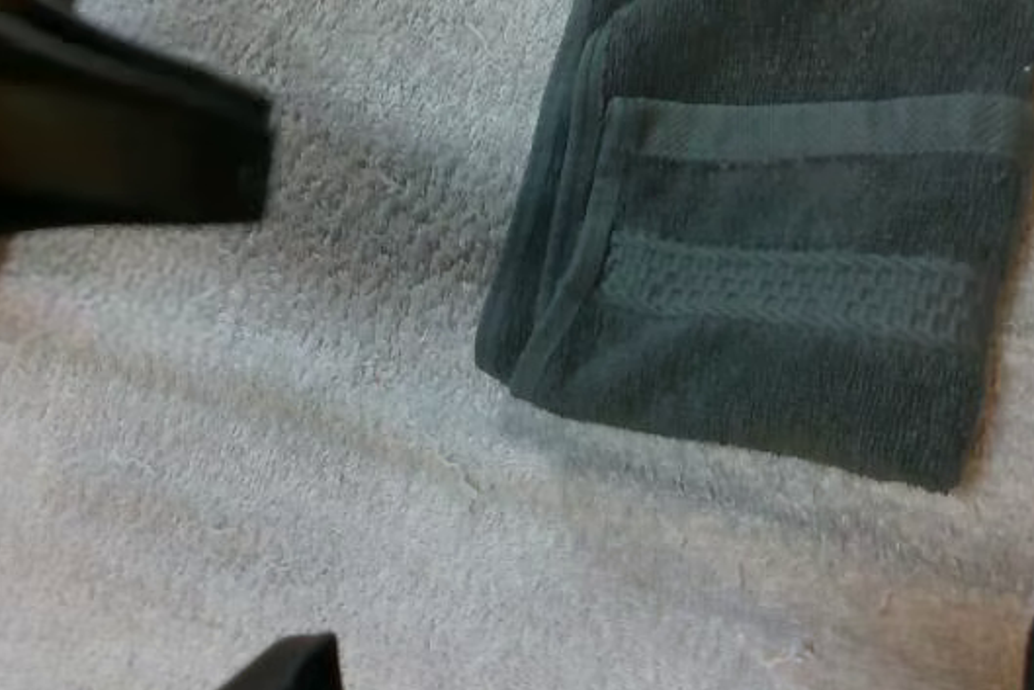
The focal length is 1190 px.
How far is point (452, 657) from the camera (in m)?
0.329
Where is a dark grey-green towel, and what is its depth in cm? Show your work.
Pixel: (765, 225)
Edges: (547, 90), (1028, 184)
Size in the image = sqrt((1028 - 547)^2 + (184 - 90)^2) = 490 px
True size ≈ 12.8 cm
Distance = focal length * true size / size in the image = 1190 * 12.8 / 490 = 31.1 cm
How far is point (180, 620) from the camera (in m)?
0.358
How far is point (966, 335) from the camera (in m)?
0.280
